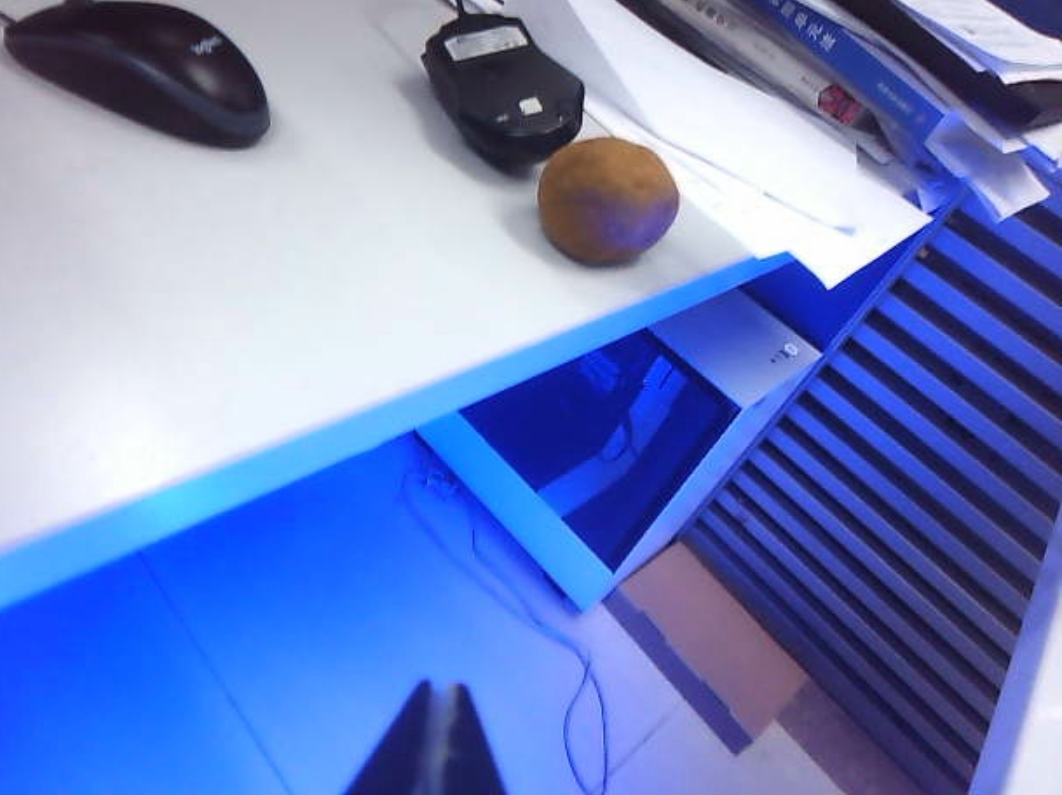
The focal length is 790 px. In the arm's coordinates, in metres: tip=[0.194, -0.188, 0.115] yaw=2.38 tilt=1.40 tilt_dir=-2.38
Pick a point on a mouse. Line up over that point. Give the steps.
Mouse: pixel (149, 61)
Spot straight below the gripper: below the picture
Error right in the picture ≈ -0.134 m
Error up in the picture ≈ 0.280 m
Picture right, in the arm's axes = (cos(yaw), sin(yaw)) = (cos(2.38), sin(2.38)) = (-0.724, 0.690)
Picture up, in the arm's axes = (-sin(yaw), cos(yaw)) = (-0.690, -0.724)
Move = error right × picture right + error up × picture up = -0.134 × (-0.724, 0.690) + 0.280 × (-0.690, -0.724) = (-0.096, -0.295) m
New position = tip + move = (0.194, -0.188) + (-0.096, -0.295) = (0.098, -0.483) m
Length of the move = √((-0.096)² + (-0.295)²) = 0.310 m
Lined up to begin with (within 0.02 m)? 0.310 ≥ 0.02, so no
